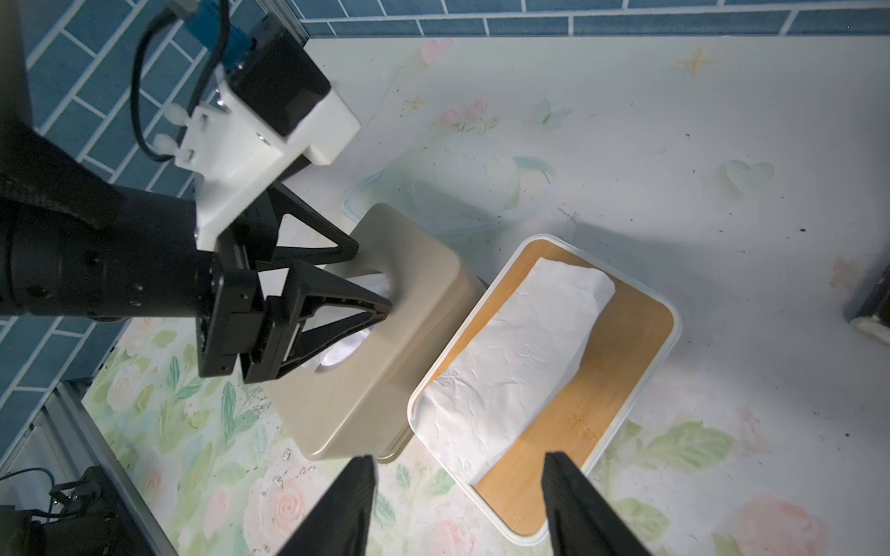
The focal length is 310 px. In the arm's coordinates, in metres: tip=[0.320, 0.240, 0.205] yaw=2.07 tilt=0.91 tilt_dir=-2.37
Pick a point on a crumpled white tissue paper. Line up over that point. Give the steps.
Crumpled white tissue paper: at (515, 356)
Going straight down, the gripper lands at: (499, 451)
Error right in the picture ≈ 0.011 m
Error up in the picture ≈ 0.046 m
Picture right, in the arm's axes = (cos(yaw), sin(yaw)) = (cos(2.07), sin(2.07)) = (-0.479, 0.878)
Picture up, in the arm's axes = (-sin(yaw), cos(yaw)) = (-0.878, -0.479)
Move = error right · picture right + error up · picture up = 0.011 · (-0.479, 0.878) + 0.046 · (-0.878, -0.479) = (-0.046, -0.012) m
New position = tip + move = (0.320, 0.240) + (-0.046, -0.012) = (0.274, 0.228) m
Distance to move = √((-0.046)² + (-0.012)²) = 0.048 m
Lined up already (within 0.02 m)? 0.048 ≥ 0.02, so no
